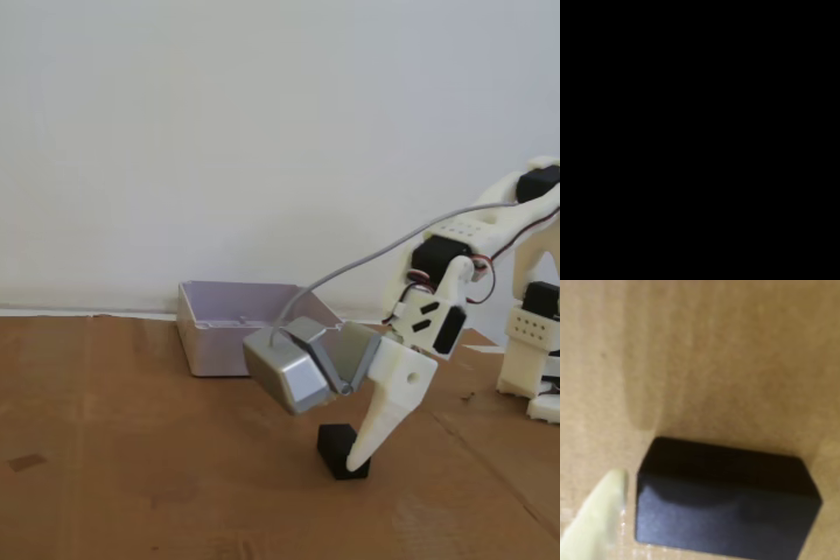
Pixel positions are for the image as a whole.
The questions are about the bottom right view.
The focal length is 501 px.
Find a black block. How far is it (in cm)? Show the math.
Position in the image: (727, 504)
Edges: (637, 487), (816, 515)
Size in pixels = √((816 − 637)² + (515 − 487)²) = 181 px
Real size ≈ 3.5 cm
Depth = focal length × real size ÷ size in pixels = 501 × 3.5 ÷ 181 = 9.7 cm
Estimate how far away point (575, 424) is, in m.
0.111
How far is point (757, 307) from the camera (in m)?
0.093
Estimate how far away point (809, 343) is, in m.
0.095
